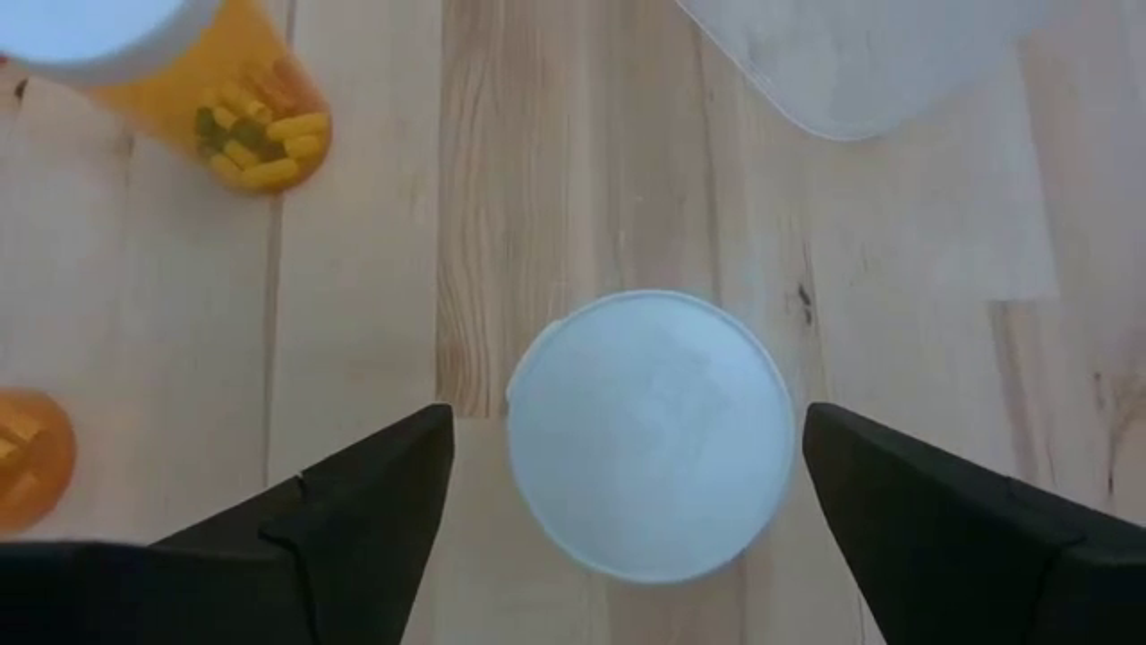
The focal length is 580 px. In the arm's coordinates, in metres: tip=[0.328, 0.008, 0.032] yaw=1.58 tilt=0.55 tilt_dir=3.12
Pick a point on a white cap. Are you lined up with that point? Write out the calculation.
White cap: at (654, 429)
Going straight down, the gripper lands at: (631, 424)
Error right in the picture ~ 0.001 m
Error up in the picture ~ -0.001 m
Picture right, in the arm's axes = (cos(yaw), sin(yaw)) = (cos(1.58), sin(1.58)) = (-0.009, 1.000)
Picture up, in the arm's axes = (-sin(yaw), cos(yaw)) = (-1.000, -0.009)
Move = error right * picture right + error up * picture up = 0.001 * (-0.009, 1.000) + (-0.001) * (-1.000, -0.009) = (0.001, 0.001) m
New position = tip + move = (0.328, 0.008) + (0.001, 0.001) = (0.329, 0.009) m
Distance to move = sqrt(0.001**2 + 0.001**2) = 0.001 m
Lined up (within 0.02 m)? 0.001 < 0.02, so yes
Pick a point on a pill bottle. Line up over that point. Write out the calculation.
Pill bottle: at (38, 439)
Going straight down, the gripper lands at: (631, 424)
Error right in the picture ~ -0.144 m
Error up in the picture ~ -0.004 m
Picture right, in the arm's axes = (cos(yaw), sin(yaw)) = (cos(1.58), sin(1.58)) = (-0.009, 1.000)
Picture up, in the arm's axes = (-sin(yaw), cos(yaw)) = (-1.000, -0.009)
Move = error right * picture right + error up * picture up = -0.144 * (-0.009, 1.000) + (-0.004) * (-1.000, -0.009) = (0.005, -0.144) m
New position = tip + move = (0.328, 0.008) + (0.005, -0.144) = (0.333, -0.136) m
Distance to move = sqrt(0.005**2 + (-0.144)**2) = 0.144 m
Lined up to begin with (within 0.02 m)? 0.144 >= 0.02, so no
